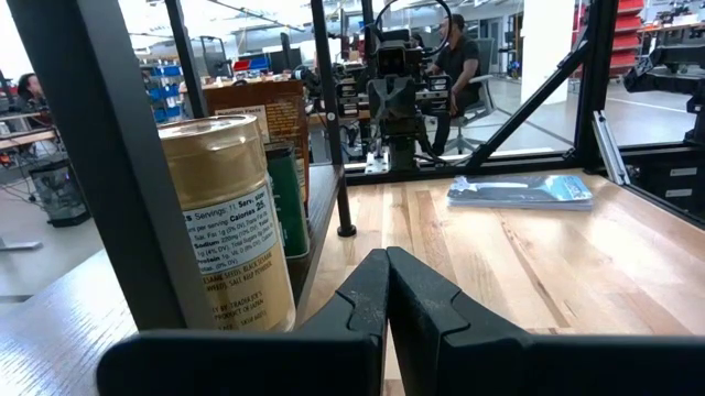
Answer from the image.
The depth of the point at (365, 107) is 597 millimeters.
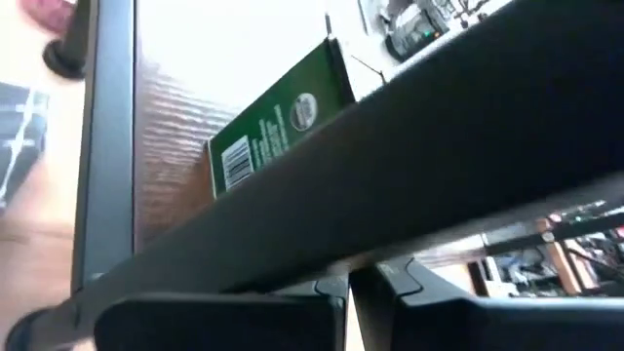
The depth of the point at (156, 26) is 147 millimeters.
